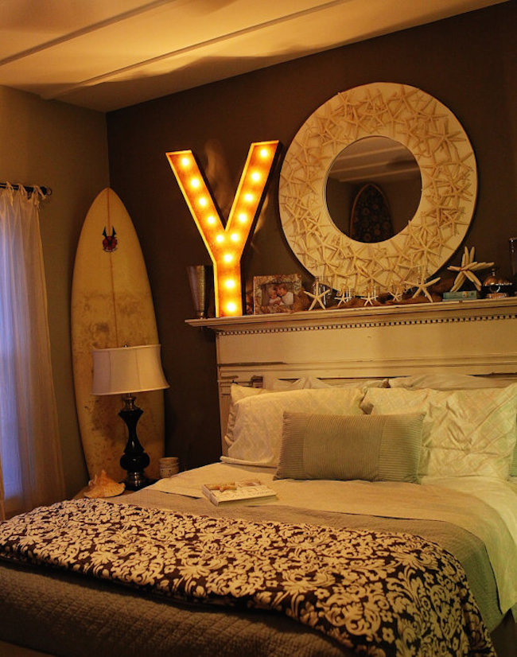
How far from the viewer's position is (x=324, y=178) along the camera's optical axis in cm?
376

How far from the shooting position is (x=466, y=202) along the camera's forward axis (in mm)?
3381

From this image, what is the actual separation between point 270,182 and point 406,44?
98 cm

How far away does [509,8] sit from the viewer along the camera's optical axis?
3.28 metres

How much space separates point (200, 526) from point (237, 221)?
207cm

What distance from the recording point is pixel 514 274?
3.24 metres

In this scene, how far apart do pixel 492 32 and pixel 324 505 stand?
2274 mm

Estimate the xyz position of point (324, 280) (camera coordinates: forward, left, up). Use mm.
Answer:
(3771, -343, 249)

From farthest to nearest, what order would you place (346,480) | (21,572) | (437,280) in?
1. (437,280)
2. (346,480)
3. (21,572)

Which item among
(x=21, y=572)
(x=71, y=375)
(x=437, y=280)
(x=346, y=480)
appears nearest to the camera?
(x=21, y=572)

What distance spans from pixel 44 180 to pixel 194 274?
1.04 m

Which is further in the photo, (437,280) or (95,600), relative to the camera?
(437,280)

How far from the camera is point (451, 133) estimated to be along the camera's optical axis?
3406 millimetres

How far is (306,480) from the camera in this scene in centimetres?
292

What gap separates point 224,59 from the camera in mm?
3842

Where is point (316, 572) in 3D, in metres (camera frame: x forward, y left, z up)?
(1.83, -0.15, -0.61)

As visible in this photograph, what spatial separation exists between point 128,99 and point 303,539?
3.17m

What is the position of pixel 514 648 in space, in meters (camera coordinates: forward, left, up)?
(2.38, -0.83, -1.04)

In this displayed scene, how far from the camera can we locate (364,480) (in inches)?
111

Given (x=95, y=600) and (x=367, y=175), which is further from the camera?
(x=367, y=175)

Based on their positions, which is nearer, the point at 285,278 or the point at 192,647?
the point at 192,647

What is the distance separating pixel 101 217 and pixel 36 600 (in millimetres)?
2672

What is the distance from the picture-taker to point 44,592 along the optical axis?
6.73 feet
